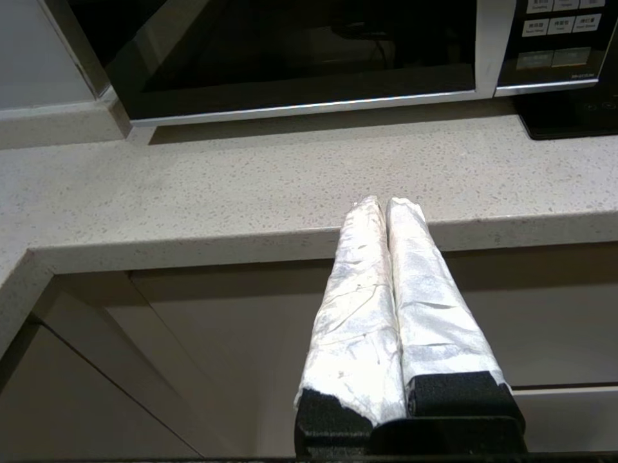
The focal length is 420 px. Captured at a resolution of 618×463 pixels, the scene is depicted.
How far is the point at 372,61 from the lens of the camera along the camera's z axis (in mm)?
402

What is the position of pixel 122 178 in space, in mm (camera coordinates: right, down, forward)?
(-203, -58, 477)

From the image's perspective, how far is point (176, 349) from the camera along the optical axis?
0.576 metres

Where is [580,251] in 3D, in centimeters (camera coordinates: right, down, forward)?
(24.7, 1.8, 36.1)

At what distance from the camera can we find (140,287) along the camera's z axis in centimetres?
46.9

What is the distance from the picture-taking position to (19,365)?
0.411 m

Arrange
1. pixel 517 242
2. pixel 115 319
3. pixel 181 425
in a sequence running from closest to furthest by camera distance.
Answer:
pixel 517 242 < pixel 115 319 < pixel 181 425

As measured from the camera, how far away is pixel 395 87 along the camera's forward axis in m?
0.416

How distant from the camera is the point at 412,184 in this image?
0.386 meters

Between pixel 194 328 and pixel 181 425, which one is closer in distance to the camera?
pixel 194 328

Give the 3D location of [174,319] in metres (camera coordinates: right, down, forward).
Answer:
(-0.160, 0.105, 0.512)

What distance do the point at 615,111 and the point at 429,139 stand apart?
0.615 feet

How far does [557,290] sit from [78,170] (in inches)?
21.18

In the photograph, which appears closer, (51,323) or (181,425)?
(51,323)

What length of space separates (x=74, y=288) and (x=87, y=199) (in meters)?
0.099

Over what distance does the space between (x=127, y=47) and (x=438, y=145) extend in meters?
0.321

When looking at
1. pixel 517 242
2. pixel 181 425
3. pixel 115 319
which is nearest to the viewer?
pixel 517 242

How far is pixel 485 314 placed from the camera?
44.3 centimetres

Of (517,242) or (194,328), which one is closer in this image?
(517,242)

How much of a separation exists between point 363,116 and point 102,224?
0.297 meters

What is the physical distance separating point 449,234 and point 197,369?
43.4 cm

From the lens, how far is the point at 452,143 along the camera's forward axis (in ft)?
1.363

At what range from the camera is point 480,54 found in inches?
14.78
